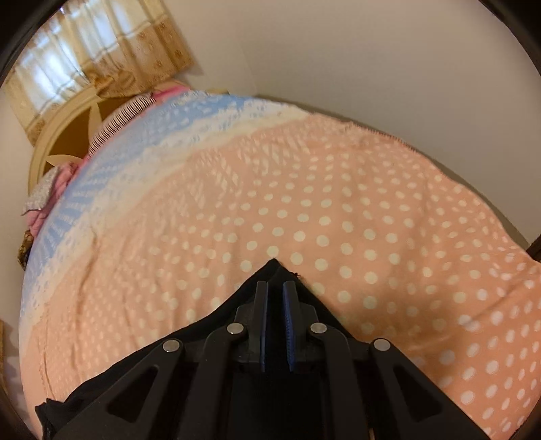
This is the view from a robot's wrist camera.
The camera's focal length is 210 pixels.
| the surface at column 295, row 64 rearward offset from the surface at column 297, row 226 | 85.0 cm |
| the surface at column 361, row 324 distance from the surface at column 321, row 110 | 143.0 cm |
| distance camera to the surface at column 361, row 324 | 12.2 cm |
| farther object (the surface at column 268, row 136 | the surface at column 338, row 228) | the surface at column 268, row 136 |
